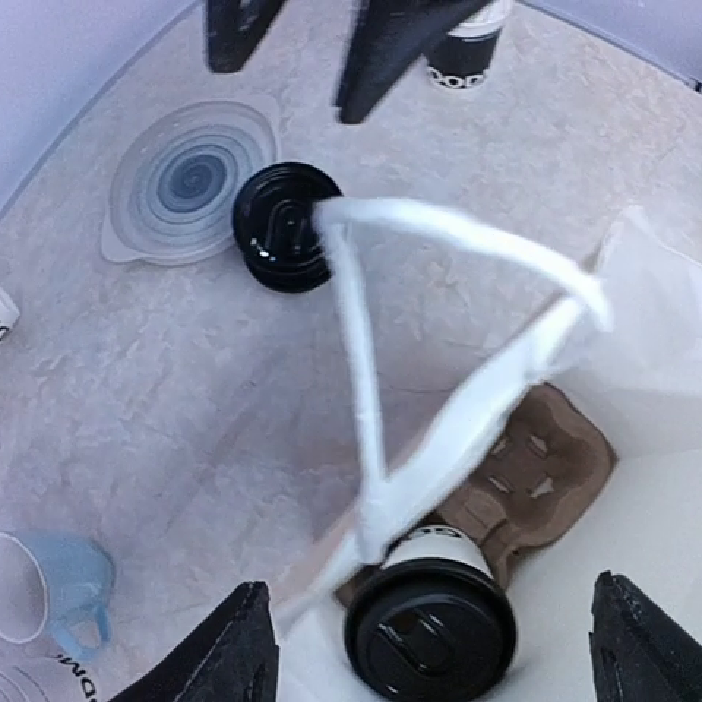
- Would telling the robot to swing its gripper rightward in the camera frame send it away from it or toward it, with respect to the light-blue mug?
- Away from it.
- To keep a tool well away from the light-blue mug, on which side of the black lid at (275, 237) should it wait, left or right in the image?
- Right.
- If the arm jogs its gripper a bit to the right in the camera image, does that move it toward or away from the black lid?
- Away from.
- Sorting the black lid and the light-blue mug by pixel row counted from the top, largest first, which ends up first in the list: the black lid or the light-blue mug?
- The light-blue mug.
